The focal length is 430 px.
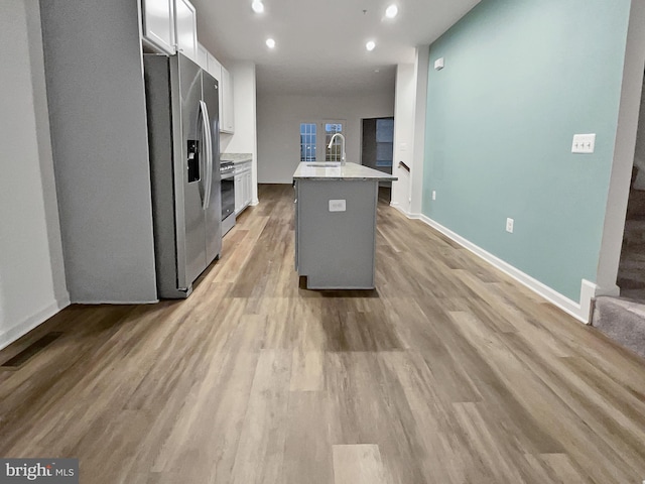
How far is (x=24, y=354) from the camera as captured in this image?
215 centimetres

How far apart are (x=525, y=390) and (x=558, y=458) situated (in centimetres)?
45

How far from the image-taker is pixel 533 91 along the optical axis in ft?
10.9

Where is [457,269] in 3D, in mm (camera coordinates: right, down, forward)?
(1213, 250, 3859)

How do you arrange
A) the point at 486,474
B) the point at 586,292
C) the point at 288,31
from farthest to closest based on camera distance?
the point at 288,31, the point at 586,292, the point at 486,474

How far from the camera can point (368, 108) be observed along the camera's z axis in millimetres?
12680

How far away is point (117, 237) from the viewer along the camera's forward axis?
2.79 metres

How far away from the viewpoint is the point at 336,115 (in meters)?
12.8

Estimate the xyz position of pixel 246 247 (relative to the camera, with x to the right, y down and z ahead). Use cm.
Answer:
(-83, 6, 466)

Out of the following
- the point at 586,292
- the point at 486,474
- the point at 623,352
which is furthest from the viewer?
the point at 586,292

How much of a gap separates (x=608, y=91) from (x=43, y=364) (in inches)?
132

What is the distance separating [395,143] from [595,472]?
22.3 ft

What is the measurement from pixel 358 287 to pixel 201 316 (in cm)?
122

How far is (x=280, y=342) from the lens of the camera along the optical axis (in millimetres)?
2367

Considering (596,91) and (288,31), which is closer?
(596,91)

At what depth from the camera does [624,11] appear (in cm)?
235

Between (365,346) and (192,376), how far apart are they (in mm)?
907

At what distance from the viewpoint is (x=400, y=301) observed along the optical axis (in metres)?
3.04

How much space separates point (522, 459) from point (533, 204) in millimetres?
2326

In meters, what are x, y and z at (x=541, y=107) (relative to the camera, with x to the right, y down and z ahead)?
(1.64, -1.01, 3.20)

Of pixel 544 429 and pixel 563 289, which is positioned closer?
pixel 544 429

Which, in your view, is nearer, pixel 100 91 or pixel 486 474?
pixel 486 474

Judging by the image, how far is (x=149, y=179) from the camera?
2.75 meters
